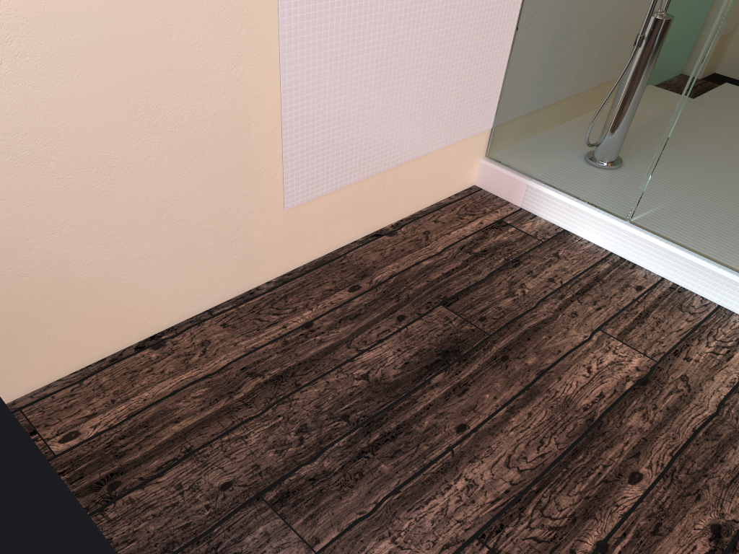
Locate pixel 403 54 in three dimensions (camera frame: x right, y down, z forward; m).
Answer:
(0.11, -0.78, 2.01)

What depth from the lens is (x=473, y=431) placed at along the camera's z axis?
5.71 ft

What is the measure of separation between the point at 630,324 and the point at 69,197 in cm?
171

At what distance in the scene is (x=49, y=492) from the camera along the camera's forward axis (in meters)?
0.63

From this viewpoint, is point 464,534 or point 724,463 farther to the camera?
point 724,463

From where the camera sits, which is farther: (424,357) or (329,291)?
(329,291)

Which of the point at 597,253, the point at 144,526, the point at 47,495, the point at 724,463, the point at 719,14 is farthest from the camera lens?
the point at 597,253

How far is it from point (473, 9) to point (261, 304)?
120 cm

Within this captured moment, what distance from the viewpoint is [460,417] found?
5.82 feet

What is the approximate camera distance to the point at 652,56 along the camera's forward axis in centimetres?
204

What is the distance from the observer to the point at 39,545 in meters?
0.59

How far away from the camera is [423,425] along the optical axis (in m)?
1.74

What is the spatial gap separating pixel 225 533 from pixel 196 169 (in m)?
0.92

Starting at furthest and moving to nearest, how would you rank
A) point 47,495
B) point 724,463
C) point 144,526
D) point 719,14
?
point 719,14 > point 724,463 > point 144,526 > point 47,495

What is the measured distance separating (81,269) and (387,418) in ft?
2.91

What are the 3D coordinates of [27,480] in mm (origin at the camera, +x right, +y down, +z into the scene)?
(-340, 176, 635)

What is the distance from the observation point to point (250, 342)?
1.94 metres

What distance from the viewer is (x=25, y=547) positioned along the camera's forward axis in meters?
0.58

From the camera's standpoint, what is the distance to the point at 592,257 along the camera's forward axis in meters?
2.41

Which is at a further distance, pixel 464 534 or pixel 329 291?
pixel 329 291

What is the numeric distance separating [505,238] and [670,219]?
0.58m

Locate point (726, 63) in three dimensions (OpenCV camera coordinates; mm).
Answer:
(1059, -708, 1897)

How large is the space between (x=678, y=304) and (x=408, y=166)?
1068mm
